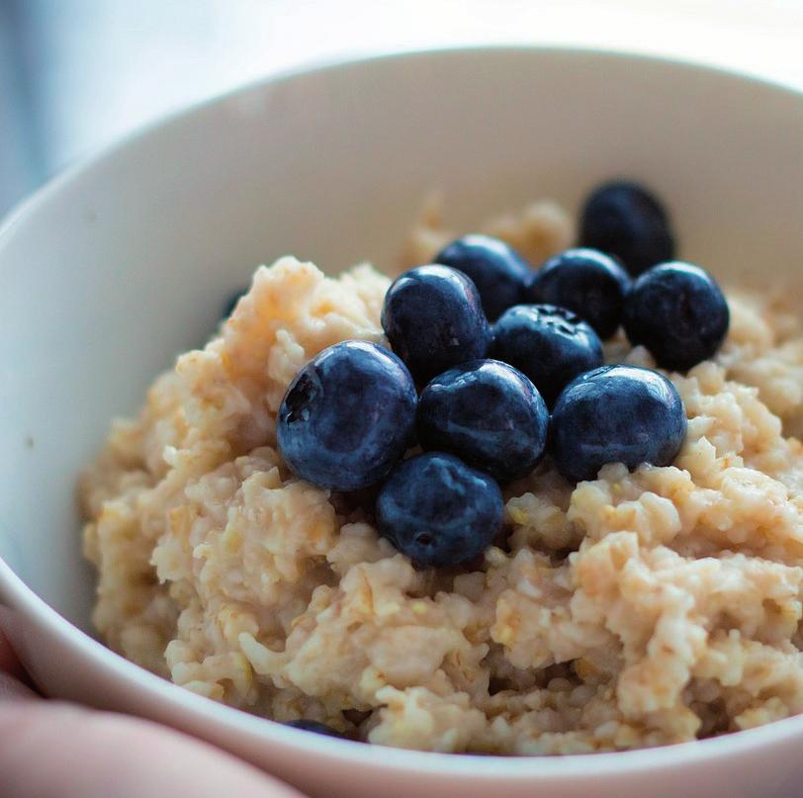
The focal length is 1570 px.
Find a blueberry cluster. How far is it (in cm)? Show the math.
Pixel: (506, 375)
Opposite edges: (312, 482), (704, 272)
Apparent span = √((704 - 312)² + (482 - 272)²) = 445 px
Real span ≈ 4.8 cm
Depth = focal length × real span / apparent span = 1570 × 4.8 / 445 = 16.9 cm
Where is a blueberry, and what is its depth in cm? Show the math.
Pixel: (347, 416)
Opposite edges: (310, 482), (387, 351)
Apparent span = √((387 - 310)² + (482 - 351)²) = 152 px
Real span ≈ 1.6 cm
Depth = focal length × real span / apparent span = 1570 × 1.6 / 152 = 16.5 cm
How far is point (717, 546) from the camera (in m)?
0.166
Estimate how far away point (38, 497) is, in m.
0.192
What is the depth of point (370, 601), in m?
0.159
